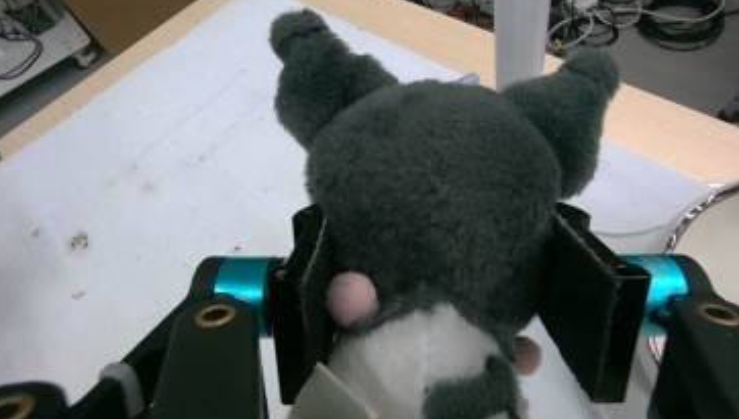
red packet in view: no
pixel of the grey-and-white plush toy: column 431, row 197
